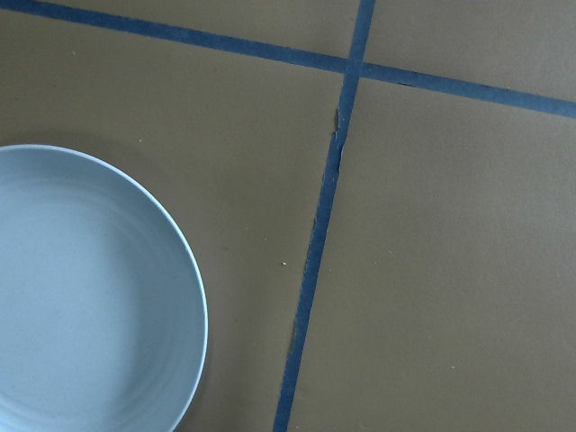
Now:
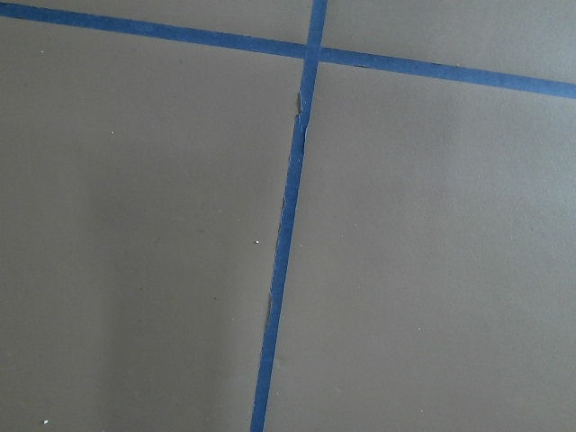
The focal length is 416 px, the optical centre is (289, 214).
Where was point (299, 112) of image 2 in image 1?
[336, 130]
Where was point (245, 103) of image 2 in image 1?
[280, 117]
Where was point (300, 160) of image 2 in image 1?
[334, 180]
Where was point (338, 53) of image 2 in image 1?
[381, 69]
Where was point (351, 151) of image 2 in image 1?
[389, 173]
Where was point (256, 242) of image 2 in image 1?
[284, 264]
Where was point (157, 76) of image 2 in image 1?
[191, 84]
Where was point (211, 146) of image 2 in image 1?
[242, 160]
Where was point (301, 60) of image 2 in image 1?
[342, 75]
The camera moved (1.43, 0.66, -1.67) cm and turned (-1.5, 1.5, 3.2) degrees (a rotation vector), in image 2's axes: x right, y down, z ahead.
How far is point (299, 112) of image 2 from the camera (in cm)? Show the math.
Same point in image 1: (336, 130)
Lens distortion: small
Corrected for the turn = (336, 130) rotated by (1.5, -1.5, -3.2) degrees = (320, 117)
Disparity in x = 320 - 299 = 21 px
Pixels from centre = 320 - 289 = 31 px
Depth = (focal length × move right - pixels from centre × move ahead) / disparity = (416 × 1.43 - 31 × (-1.67)) / 21 = (594.88 - (-51.77)) / 21 = 646.65 / 21 = 30.8 cm
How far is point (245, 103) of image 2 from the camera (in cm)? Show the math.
Same point in image 1: (280, 117)
Lens distortion: small
Corrected for the turn = (280, 117) rotated by (1.5, -1.5, -3.2) degrees = (263, 106)
Disparity in x = 263 - 245 = 18 px
Pixels from centre = 263 - 289 = -26 px
Depth = (focal length × move right - pixels from centre × move ahead) / disparity = (416 × 1.43 - (-26) × (-1.67)) / 18 = (594.88 - 43.42) / 18 = 551.46 / 18 = 30.6 cm
